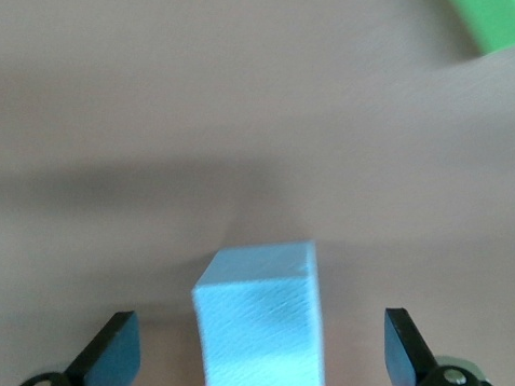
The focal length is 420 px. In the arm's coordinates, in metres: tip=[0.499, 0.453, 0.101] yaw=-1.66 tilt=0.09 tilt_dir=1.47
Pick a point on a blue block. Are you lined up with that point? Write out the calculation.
Blue block: pixel (261, 331)
Going straight down, the gripper lands at: (275, 275)
Offset right in the picture ≈ -0.007 m
Offset up in the picture ≈ -0.028 m
Picture right, in the arm's axes = (cos(yaw), sin(yaw)) = (cos(-1.66), sin(-1.66)) = (-0.089, -0.996)
Picture up, in the arm's axes = (-sin(yaw), cos(yaw)) = (0.996, -0.089)
Move = offset right · picture right + offset up · picture up = -0.007 · (-0.089, -0.996) + (-0.028) · (0.996, -0.089) = (-0.027, 0.009) m
Goal = tip + move = (0.499, 0.453) + (-0.027, 0.009) = (0.472, 0.462) m
Length of the move = √((-0.027)² + 0.009²) = 0.028 m
Lined up (within 0.02 m)? 0.028 ≥ 0.02, so no
